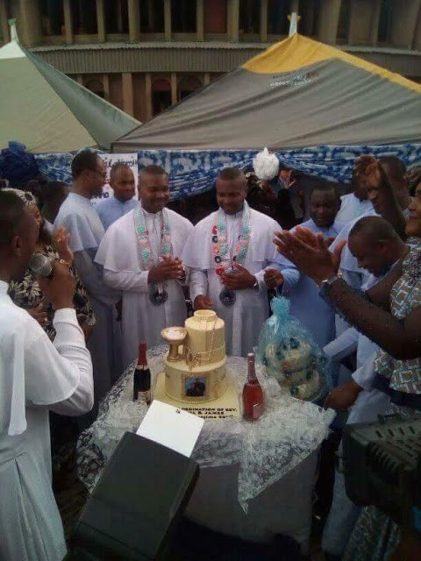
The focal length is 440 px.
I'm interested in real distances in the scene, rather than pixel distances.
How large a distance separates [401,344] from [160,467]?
1.04 metres

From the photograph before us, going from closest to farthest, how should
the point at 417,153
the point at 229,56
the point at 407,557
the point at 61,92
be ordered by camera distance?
the point at 407,557 < the point at 417,153 < the point at 61,92 < the point at 229,56

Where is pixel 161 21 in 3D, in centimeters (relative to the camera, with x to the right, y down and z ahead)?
(-222, -1182, 2014)

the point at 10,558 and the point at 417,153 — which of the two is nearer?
the point at 10,558

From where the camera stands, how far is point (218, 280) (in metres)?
3.88

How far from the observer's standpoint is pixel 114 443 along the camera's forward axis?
7.34 ft

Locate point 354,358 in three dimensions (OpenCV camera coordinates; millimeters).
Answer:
(1071, 583, 3279)

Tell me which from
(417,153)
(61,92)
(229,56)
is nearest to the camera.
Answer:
(417,153)

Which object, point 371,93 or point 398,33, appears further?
point 398,33

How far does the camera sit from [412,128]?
691 centimetres

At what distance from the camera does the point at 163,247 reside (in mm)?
3982

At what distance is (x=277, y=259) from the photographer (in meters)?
3.90

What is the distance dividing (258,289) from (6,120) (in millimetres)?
6841

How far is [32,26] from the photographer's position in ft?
64.7

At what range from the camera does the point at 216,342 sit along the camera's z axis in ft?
7.91

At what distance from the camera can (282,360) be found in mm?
2672

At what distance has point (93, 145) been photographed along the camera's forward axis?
8055 mm

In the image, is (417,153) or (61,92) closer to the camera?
(417,153)

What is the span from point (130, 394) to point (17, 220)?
1264mm

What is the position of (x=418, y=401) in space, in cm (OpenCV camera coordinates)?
(92, 54, 196)

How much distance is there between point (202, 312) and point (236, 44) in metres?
20.0

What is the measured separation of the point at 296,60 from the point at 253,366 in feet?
23.7

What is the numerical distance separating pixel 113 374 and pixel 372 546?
2751 millimetres
